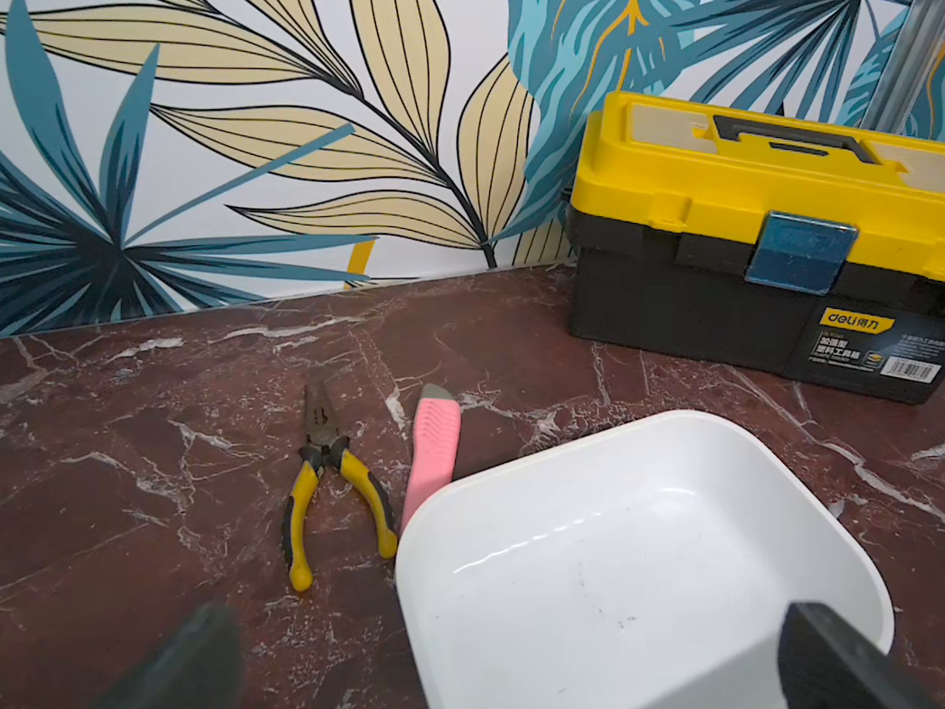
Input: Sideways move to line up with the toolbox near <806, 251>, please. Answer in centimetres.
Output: 22.8 right
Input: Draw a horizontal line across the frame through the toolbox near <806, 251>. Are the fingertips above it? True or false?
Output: False.
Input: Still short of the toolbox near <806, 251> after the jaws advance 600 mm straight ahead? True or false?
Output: False.
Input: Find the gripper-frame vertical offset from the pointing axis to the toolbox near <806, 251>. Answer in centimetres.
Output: 7.5 down
